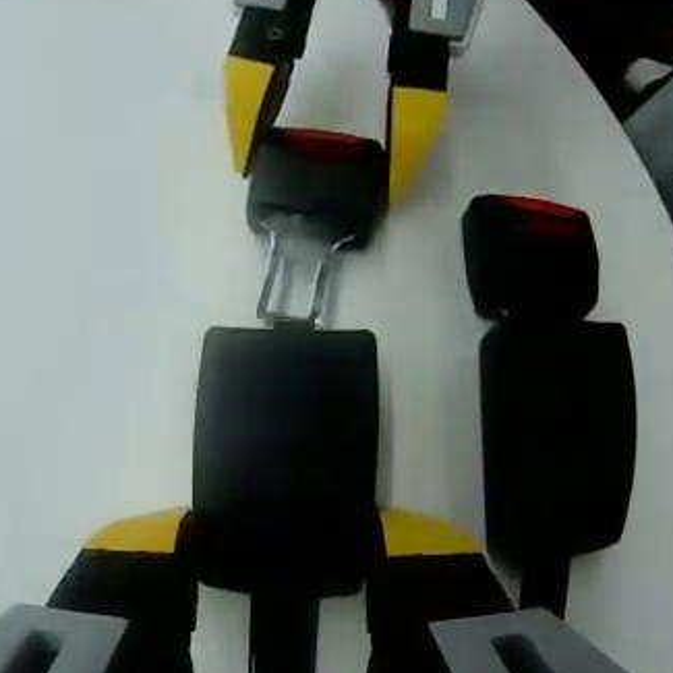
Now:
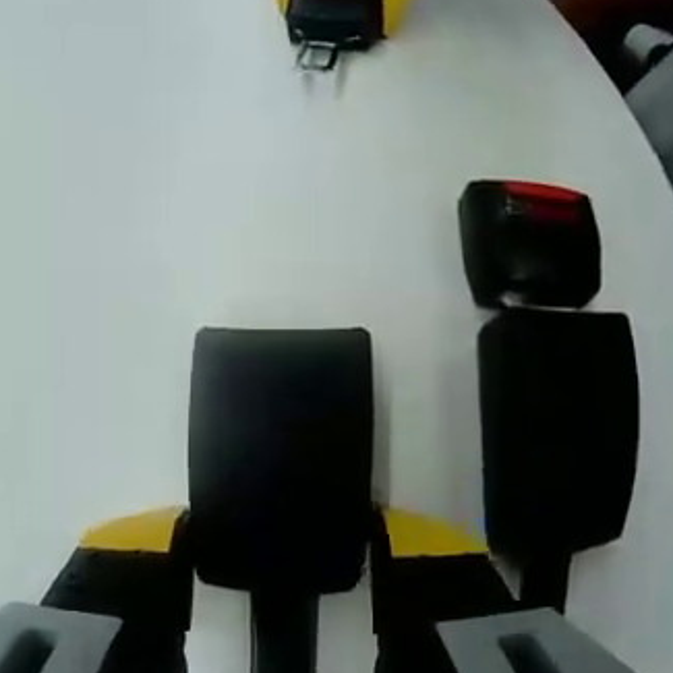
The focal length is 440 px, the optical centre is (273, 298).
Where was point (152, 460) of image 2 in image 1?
[151, 460]
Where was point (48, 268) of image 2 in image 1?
[52, 264]
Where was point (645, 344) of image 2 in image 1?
[641, 354]
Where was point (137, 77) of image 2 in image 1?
[148, 85]
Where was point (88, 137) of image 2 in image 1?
[96, 140]
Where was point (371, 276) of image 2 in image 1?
[377, 284]
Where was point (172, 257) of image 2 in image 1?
[179, 259]
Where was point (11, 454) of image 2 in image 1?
[3, 450]
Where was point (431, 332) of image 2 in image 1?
[435, 339]
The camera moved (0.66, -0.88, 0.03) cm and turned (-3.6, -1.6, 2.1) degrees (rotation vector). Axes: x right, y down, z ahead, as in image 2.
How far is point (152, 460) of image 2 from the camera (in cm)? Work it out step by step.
In image 1: (151, 460)
Lens distortion: too large to triangulate
Depth ≈ 13.9 cm
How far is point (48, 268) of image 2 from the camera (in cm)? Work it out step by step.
In image 1: (52, 264)
Lens distortion: too large to triangulate
Depth ≈ 17.4 cm
